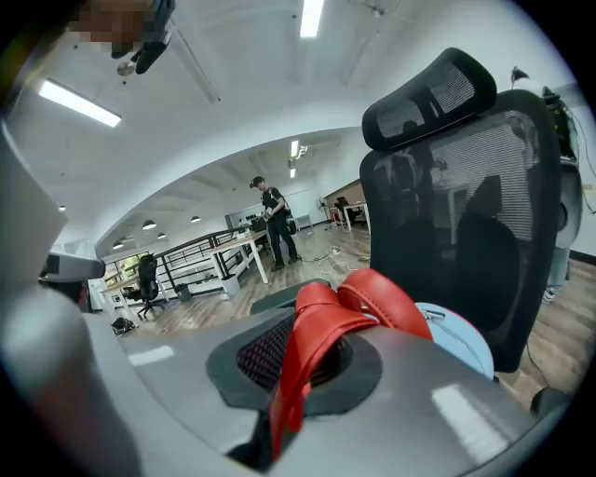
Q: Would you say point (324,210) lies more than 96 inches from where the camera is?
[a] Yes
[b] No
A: [a] Yes
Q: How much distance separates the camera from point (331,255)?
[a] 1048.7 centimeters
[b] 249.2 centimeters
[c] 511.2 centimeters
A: [b] 249.2 centimeters
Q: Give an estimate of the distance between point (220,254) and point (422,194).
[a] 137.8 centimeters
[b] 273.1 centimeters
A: [b] 273.1 centimeters
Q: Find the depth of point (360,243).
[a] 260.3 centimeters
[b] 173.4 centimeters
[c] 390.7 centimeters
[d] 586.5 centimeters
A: [a] 260.3 centimeters
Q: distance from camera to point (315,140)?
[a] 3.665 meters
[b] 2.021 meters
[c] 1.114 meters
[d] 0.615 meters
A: [a] 3.665 meters
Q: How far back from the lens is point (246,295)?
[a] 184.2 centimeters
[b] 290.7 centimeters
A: [a] 184.2 centimeters
